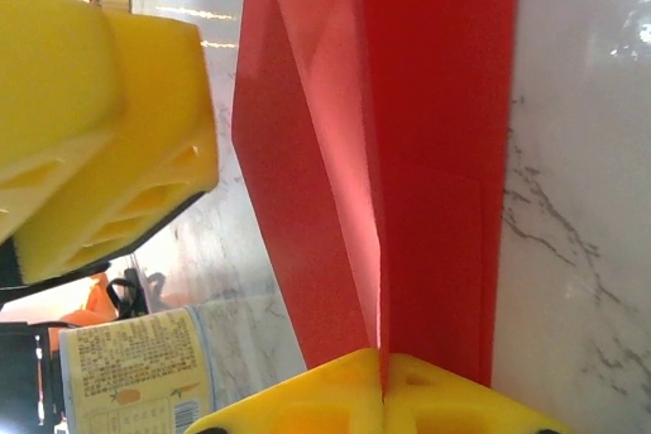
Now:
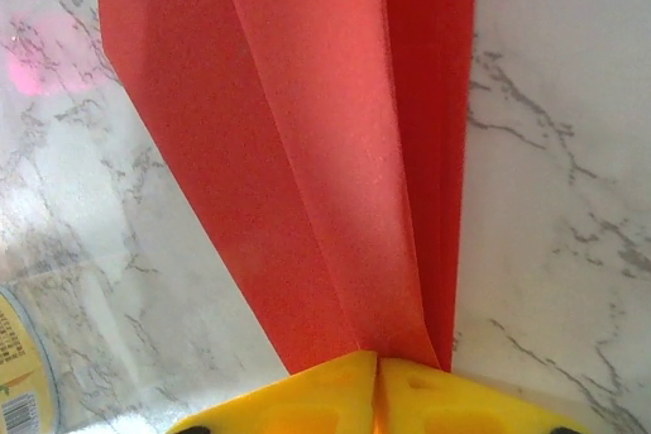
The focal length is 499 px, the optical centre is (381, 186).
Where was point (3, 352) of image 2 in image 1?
[182, 361]
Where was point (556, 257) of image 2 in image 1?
[584, 376]
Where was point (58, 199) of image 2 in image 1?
[230, 244]
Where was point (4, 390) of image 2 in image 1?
[178, 393]
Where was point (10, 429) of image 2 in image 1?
[178, 427]
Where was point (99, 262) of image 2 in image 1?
[249, 301]
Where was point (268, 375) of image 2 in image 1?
hidden
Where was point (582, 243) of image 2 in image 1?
[606, 367]
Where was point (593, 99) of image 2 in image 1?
[615, 224]
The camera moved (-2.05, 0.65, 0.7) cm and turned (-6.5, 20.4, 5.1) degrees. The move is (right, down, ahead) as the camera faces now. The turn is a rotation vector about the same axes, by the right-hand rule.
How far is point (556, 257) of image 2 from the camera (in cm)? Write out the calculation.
In image 1: (584, 376)
Lens distortion: small
Without the rotation = (584, 376) rotated by (6.5, -20.4, -5.1) degrees = (405, 292)
Disparity in x = 405 - 556 = -151 px
Pixels from centre = 405 - 381 = 24 px
Depth = (focal length · move right - pixels from centre · move ahead) / disparity = (499 · (-2.05) - 24 · 0.7) / (-151) = (-1022.95 - 16.8) / (-151) = -1039.75 / (-151) = 6.9 cm
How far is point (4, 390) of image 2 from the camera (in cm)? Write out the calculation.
In image 1: (178, 393)
Lens distortion: small
Without the rotation = (178, 393) rotated by (6.5, -20.4, -5.1) degrees = (-35, 398)
Disparity in x = -35 - 4 = -39 px
Pixels from centre = -35 - 381 = -416 px
Depth = (focal length · move right - pixels from centre · move ahead) / disparity = (499 · (-2.05) - (-416) · 0.7) / (-39) = (-1022.95 - (-291.2)) / (-39) = -731.75 / (-39) = 18.8 cm
